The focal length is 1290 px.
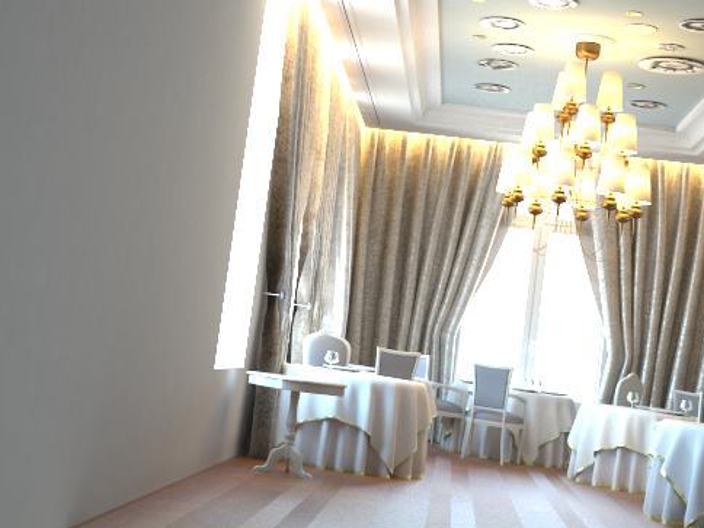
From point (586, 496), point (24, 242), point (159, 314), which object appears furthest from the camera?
point (586, 496)

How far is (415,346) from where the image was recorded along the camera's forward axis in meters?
17.2

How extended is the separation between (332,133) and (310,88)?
2049 millimetres

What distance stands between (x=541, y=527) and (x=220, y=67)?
13.0 ft

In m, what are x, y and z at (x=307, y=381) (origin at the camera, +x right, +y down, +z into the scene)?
(-0.35, 0.92, 10.18)

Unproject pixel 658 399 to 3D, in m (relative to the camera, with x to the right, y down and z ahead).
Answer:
(3.90, 1.71, 17.02)

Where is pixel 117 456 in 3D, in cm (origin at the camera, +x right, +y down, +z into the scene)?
(-130, 106, 712)

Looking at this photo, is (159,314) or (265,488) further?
(265,488)

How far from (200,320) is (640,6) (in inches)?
197

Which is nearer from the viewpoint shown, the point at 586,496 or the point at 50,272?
the point at 50,272

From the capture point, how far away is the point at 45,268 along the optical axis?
544 centimetres

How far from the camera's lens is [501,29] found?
12.5m

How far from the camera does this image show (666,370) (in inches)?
682

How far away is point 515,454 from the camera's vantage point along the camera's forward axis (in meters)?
15.7

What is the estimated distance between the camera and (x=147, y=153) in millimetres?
6903

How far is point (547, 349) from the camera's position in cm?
2407

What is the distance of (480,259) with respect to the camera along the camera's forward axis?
1728 cm

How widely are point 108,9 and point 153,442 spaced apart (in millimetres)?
3142

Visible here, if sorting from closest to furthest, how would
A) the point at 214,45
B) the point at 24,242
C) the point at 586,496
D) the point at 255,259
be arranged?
the point at 24,242 < the point at 214,45 < the point at 255,259 < the point at 586,496

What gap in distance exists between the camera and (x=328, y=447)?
1130 cm

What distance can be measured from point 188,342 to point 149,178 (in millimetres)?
1928

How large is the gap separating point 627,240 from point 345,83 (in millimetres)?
4470

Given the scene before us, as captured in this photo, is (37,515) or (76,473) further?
(76,473)
